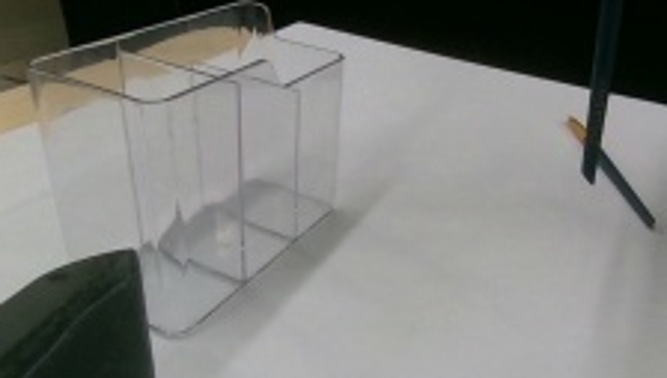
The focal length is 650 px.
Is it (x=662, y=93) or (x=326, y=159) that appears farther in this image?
(x=662, y=93)

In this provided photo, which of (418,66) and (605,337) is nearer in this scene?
(605,337)

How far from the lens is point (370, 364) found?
0.833ft

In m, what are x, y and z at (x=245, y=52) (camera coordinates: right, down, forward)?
(-0.042, -0.067, 0.331)

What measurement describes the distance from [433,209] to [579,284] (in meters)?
0.092

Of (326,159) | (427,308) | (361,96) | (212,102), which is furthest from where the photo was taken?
(361,96)

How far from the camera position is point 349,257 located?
317mm

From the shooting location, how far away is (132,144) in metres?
0.231

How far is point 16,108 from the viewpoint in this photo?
49.6 centimetres

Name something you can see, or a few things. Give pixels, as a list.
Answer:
- clear plastic organiser (186, 156)

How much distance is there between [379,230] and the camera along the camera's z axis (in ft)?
1.115

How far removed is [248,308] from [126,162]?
0.276 feet

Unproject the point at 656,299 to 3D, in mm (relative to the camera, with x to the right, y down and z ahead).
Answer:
(157, 53, 297)

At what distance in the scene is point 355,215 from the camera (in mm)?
353

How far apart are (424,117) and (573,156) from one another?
4.35 inches

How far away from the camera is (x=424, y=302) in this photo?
290 mm

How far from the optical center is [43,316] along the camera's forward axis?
71 mm

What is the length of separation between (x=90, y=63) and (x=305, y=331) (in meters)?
0.133
